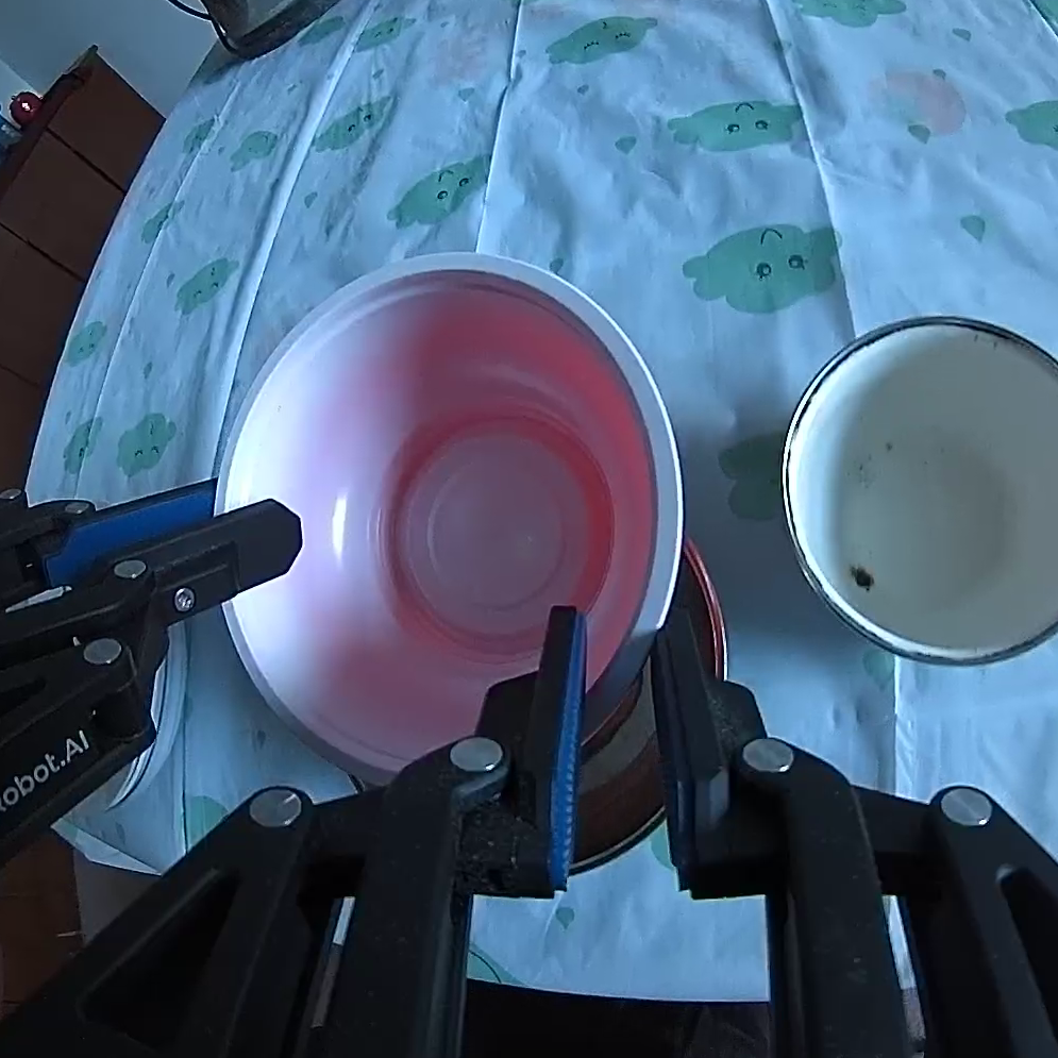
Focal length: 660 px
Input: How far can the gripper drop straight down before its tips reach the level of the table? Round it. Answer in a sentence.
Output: To bring its tips level with the table, the hand must descend 10 cm.
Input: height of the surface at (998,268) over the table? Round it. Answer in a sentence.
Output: Measured up from the table, the surface at (998,268) is at 0 cm.
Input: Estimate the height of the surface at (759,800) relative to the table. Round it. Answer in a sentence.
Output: Relative to the table, the height of the surface at (759,800) is 14 cm.
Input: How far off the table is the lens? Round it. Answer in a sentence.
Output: The camera is 22 cm above the table.
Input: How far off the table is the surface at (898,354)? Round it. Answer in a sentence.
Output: Measured up from the table, the surface at (898,354) is at 4 cm.
